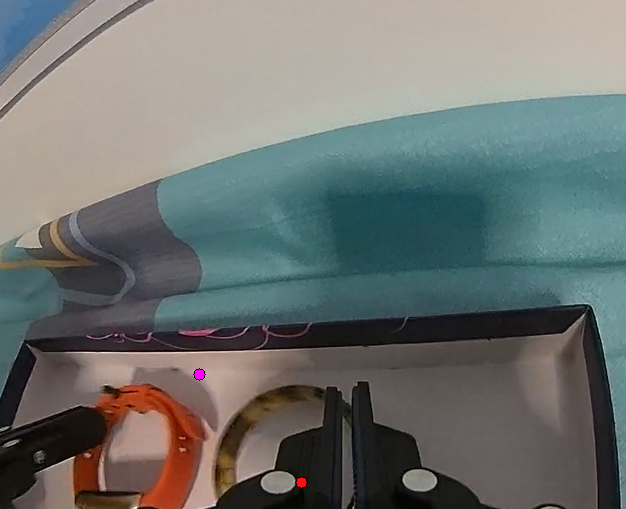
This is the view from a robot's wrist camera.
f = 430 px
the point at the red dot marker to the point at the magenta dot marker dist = 11 cm
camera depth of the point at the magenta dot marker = 17 cm
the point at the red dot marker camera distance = 8 cm
